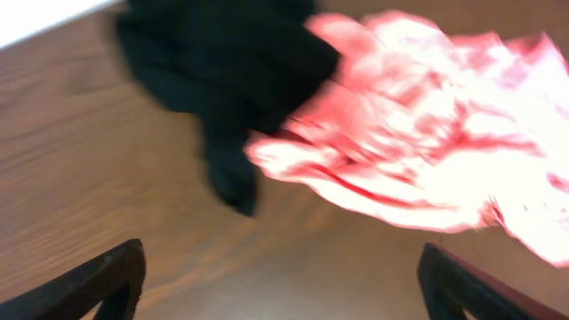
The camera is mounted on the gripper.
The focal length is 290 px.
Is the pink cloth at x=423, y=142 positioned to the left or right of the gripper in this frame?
right
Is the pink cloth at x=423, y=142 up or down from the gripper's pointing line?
down
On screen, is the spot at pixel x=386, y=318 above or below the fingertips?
below
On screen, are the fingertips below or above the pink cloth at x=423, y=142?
below
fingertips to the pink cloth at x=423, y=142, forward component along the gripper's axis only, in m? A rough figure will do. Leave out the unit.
0.18
